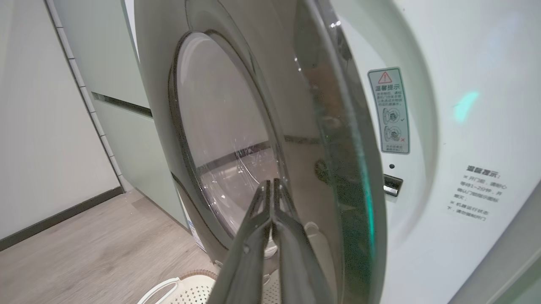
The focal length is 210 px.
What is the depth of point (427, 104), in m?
0.164
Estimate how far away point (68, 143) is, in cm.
85.0
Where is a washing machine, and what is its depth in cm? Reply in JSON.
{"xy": [412, 187], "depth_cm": 20.6}
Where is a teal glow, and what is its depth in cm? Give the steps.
Position in the image: (463, 107)
Opposite edges: (456, 119), (471, 91)
Size in the image = sqrt((471 - 456)^2 + (119 - 91)^2) = 32 px
Physical size: about 2.2 cm
Depth = focal length * physical size / size in the image = 210 * 2.2 / 32 = 14.4 cm
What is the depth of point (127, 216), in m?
0.919
